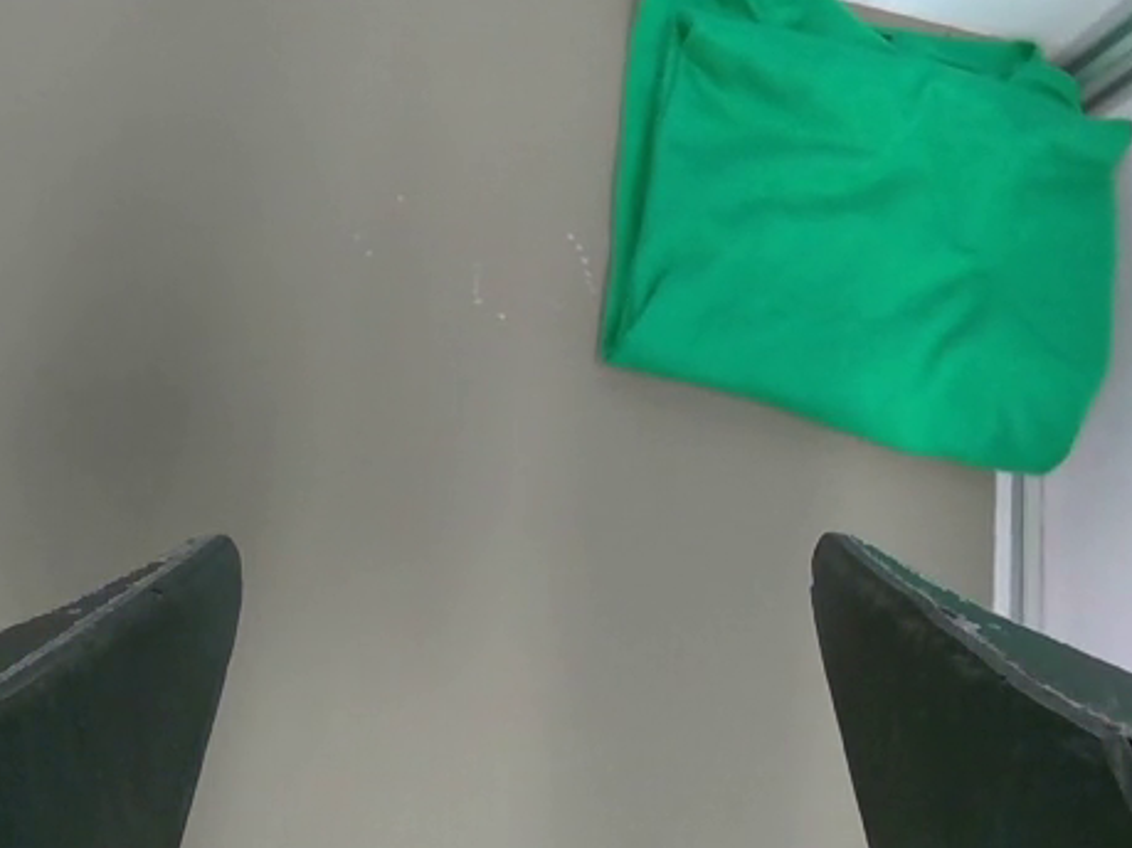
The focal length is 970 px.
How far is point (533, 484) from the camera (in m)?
0.41
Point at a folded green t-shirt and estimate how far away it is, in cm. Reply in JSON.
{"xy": [857, 282], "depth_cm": 41.9}
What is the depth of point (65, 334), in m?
0.38
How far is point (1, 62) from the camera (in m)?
0.40
